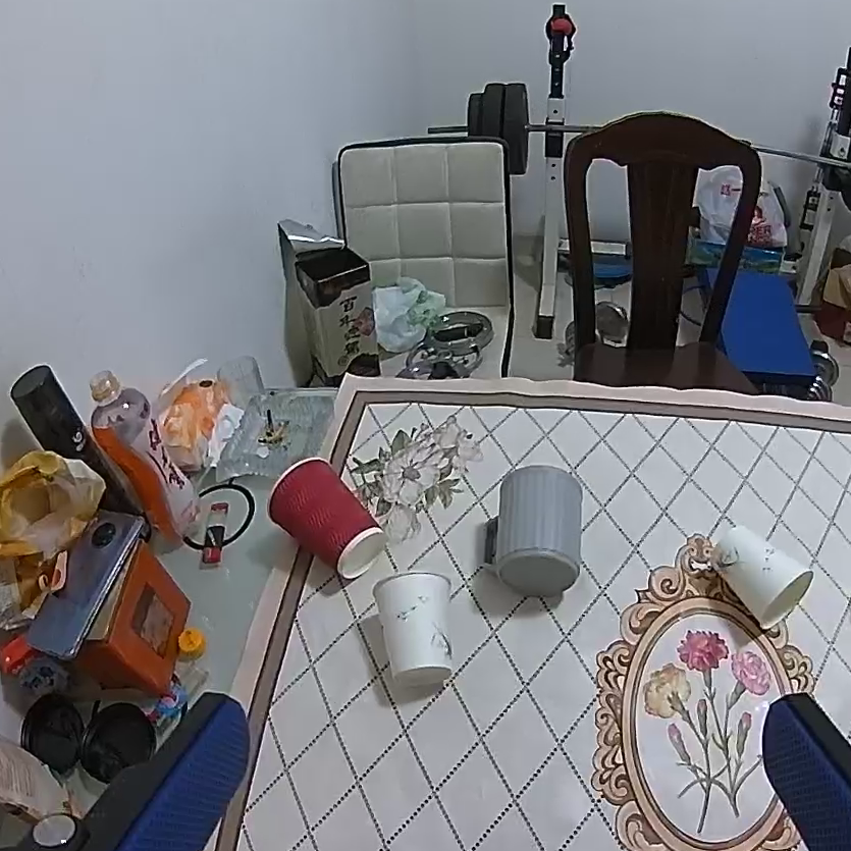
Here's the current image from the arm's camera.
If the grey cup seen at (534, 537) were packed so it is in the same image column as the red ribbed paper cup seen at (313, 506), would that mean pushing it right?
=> no
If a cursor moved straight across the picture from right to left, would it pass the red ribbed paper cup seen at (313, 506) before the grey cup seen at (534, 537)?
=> no
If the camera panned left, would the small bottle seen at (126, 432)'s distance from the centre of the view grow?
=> no
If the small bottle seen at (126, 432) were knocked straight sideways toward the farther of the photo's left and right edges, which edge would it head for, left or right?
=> right
